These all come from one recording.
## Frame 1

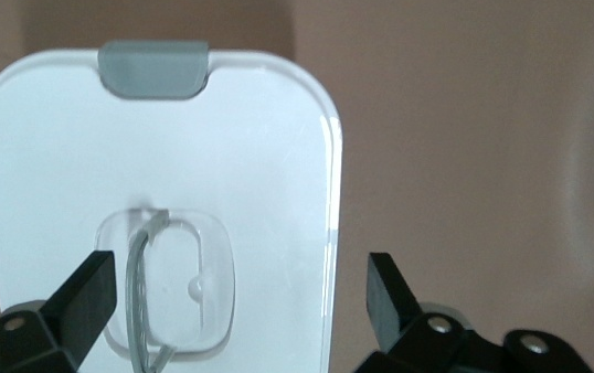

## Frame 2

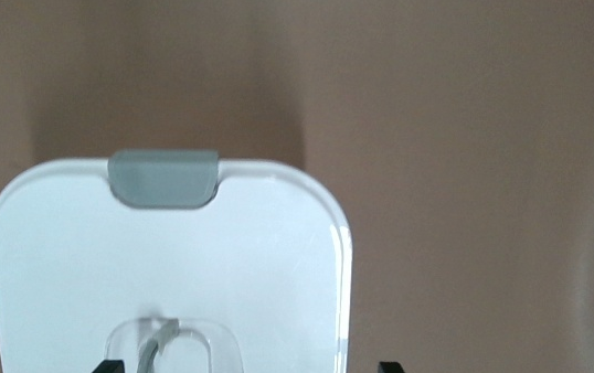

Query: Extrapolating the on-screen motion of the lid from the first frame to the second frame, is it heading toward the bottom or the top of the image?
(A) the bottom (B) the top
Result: A
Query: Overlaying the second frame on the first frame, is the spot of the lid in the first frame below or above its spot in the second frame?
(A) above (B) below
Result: A
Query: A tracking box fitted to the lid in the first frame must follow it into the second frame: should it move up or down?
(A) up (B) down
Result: B
